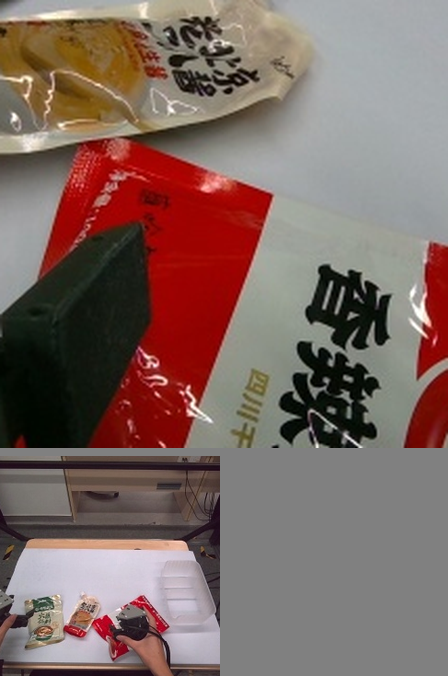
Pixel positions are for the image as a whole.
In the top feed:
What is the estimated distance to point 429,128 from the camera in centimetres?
18.7

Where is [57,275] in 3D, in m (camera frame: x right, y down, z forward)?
(-0.026, 0.008, 0.077)

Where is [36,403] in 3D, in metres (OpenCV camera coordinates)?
(-0.026, 0.025, 0.067)

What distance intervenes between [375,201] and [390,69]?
0.08 m

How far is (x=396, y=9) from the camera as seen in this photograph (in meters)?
0.23

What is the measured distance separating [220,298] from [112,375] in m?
0.05

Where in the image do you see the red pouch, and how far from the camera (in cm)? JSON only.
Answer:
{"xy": [321, 344], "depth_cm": 12.9}

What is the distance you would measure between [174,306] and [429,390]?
77 millimetres

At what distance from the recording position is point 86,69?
16.6 centimetres

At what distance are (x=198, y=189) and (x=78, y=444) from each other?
0.10 meters

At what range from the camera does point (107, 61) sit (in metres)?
0.17

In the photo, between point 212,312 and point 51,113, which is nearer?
point 212,312

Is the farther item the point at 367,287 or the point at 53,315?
the point at 367,287

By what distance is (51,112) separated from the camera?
0.517ft

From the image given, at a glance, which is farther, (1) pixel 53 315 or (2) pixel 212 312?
(2) pixel 212 312

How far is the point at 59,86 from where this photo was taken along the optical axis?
161 millimetres

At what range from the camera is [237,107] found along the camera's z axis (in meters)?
0.17

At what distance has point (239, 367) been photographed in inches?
4.71
